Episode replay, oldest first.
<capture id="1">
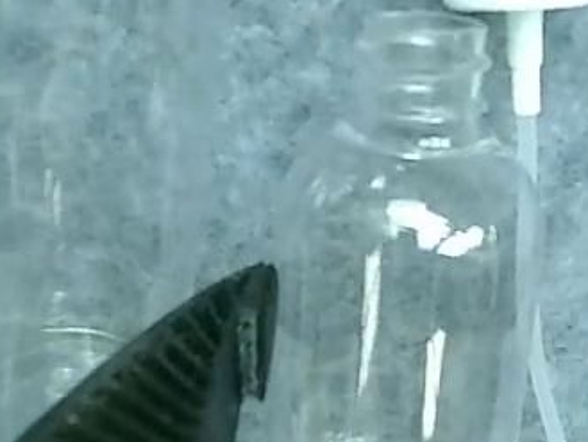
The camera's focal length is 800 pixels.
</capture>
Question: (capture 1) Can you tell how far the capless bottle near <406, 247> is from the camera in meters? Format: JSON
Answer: {"estimate_m": 0.145}

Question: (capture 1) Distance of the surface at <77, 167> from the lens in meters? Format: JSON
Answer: {"estimate_m": 0.147}

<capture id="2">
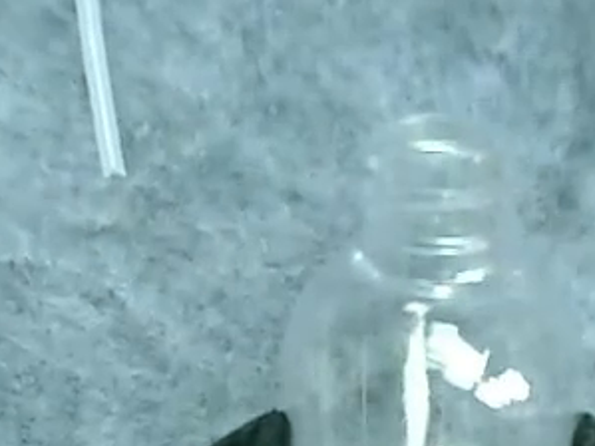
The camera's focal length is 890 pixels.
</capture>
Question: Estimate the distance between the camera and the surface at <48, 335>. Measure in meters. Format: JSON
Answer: {"estimate_m": 0.159}

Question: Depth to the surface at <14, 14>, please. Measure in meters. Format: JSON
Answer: {"estimate_m": 0.143}

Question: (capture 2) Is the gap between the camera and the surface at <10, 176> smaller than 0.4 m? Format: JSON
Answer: {"estimate": true}

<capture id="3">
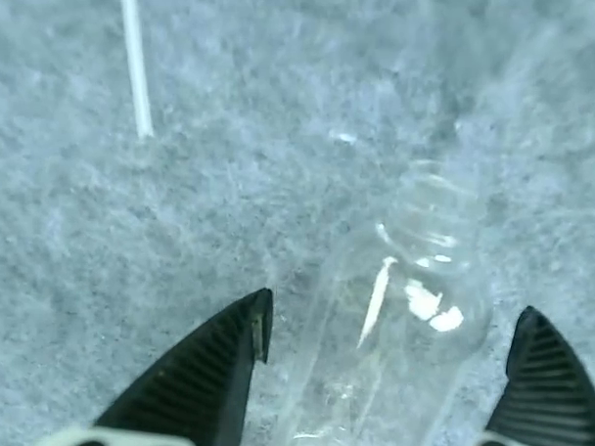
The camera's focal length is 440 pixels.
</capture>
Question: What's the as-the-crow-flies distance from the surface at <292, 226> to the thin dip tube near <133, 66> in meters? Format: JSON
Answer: {"estimate_m": 0.057}

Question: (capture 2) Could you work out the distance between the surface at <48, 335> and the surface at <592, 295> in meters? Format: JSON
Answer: {"estimate_m": 0.092}

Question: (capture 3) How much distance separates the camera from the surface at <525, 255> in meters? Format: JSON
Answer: {"estimate_m": 0.123}

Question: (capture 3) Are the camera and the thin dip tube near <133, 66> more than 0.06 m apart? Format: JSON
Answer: {"estimate": true}

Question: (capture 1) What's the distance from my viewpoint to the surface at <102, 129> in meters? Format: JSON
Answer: {"estimate_m": 0.144}

